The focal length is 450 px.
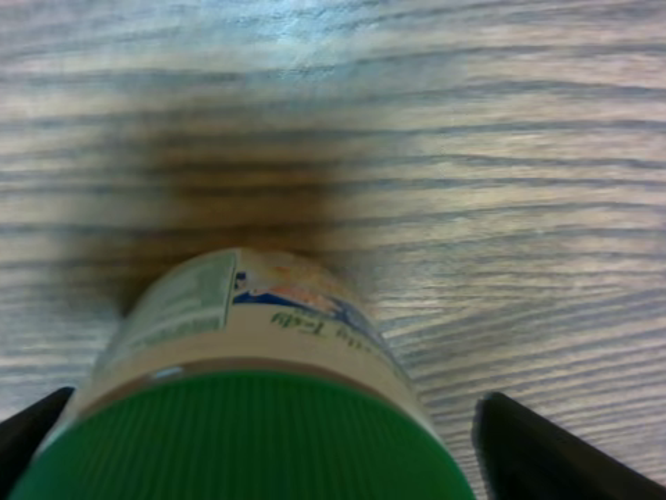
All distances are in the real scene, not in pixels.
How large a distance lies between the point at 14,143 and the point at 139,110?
30 mm

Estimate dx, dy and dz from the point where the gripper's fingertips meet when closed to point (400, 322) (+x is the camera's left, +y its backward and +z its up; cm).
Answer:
(-2.8, -3.1, 1.5)

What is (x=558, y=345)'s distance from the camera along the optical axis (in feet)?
0.444

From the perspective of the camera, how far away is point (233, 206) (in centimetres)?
10.9

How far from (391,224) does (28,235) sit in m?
0.090

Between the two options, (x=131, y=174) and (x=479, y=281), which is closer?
(x=131, y=174)

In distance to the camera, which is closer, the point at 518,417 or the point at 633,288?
the point at 518,417

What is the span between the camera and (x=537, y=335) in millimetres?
133

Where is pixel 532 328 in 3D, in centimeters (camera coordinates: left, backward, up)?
(-5.5, -13.3, -2.2)

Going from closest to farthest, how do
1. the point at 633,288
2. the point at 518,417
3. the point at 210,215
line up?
the point at 518,417, the point at 210,215, the point at 633,288

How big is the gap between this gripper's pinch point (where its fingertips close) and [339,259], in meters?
0.041

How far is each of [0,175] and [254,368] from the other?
8.4 centimetres

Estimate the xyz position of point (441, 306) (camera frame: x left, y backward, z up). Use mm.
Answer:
(-29, -126, -15)

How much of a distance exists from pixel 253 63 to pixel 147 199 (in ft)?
0.133

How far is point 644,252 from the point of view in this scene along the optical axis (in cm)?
13.2

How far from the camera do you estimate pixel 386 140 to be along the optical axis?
0.112 meters

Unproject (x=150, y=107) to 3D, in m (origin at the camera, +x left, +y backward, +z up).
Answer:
(0.042, -0.100, 0.033)

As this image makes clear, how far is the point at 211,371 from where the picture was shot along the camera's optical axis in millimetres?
61

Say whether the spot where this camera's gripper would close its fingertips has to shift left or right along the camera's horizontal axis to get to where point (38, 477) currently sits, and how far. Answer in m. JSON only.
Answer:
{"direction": "left", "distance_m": 0.026}

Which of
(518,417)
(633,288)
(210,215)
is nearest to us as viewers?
(518,417)

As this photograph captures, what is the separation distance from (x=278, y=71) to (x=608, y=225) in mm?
96

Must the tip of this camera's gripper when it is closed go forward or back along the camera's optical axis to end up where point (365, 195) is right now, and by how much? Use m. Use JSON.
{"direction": "forward", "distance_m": 0.020}

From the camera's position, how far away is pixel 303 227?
0.114 metres

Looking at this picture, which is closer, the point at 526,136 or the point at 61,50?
the point at 61,50

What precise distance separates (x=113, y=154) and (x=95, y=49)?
0.023 meters

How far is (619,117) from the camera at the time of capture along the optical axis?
120mm

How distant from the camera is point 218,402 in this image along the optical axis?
5.6cm
